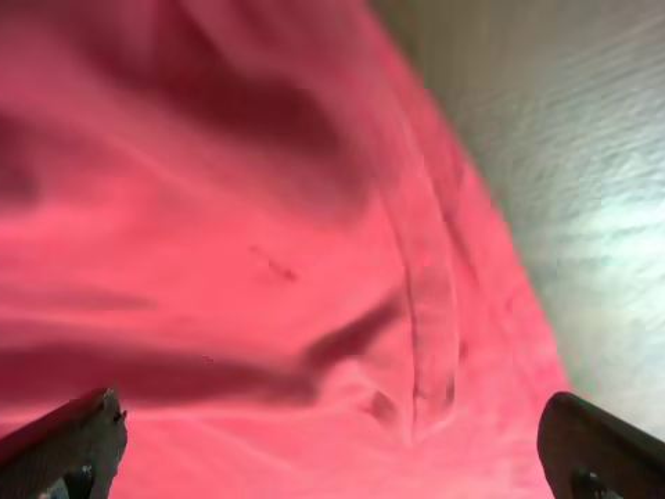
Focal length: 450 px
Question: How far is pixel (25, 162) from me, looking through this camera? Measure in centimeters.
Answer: 13.4

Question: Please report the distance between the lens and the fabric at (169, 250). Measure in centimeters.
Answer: 14.9

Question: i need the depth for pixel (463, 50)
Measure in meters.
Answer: 0.110

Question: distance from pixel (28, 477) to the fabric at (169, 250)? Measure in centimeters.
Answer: 9.0

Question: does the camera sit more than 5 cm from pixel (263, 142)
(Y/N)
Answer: Y

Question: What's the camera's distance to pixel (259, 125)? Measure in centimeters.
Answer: 12.3

